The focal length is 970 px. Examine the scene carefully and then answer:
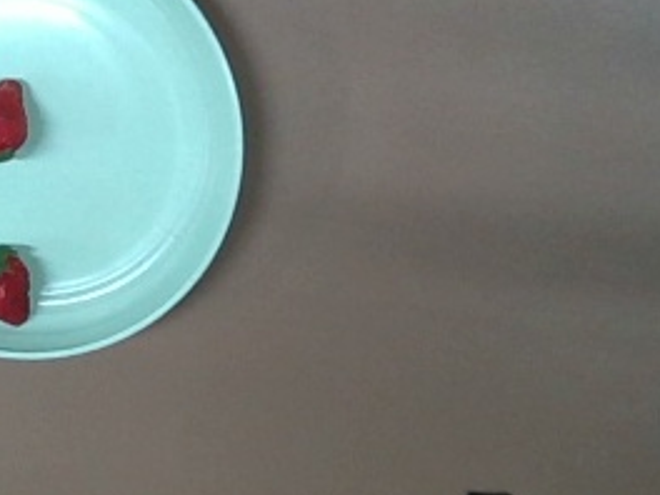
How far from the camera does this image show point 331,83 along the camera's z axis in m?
0.423

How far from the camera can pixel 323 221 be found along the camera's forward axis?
0.442 meters

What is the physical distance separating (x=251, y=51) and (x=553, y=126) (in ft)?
0.448

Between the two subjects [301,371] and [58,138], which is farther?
[301,371]

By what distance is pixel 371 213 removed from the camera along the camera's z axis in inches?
17.41

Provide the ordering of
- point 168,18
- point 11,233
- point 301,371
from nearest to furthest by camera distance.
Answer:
1. point 168,18
2. point 11,233
3. point 301,371

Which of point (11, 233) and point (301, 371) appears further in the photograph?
point (301, 371)

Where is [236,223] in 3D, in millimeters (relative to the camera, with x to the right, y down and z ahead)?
(-43, -11, 441)

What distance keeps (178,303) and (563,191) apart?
18.2 cm

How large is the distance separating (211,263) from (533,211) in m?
0.146

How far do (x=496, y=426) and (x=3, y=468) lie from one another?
0.794 feet

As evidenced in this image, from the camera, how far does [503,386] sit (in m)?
0.470

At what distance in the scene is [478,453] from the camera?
0.481 meters

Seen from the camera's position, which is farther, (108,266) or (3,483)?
(3,483)

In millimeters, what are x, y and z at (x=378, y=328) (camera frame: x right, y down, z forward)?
(22, 37, 459)

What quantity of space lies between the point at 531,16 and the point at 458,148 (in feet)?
0.212

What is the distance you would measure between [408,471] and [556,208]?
0.478ft

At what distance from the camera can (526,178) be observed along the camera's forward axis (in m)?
0.439

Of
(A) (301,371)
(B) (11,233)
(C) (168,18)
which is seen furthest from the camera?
(A) (301,371)

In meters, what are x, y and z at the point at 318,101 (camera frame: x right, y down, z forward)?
(-0.005, -0.065, 0.426)

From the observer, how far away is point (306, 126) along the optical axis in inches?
16.89

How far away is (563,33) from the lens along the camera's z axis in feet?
1.379

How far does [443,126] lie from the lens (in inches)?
16.96
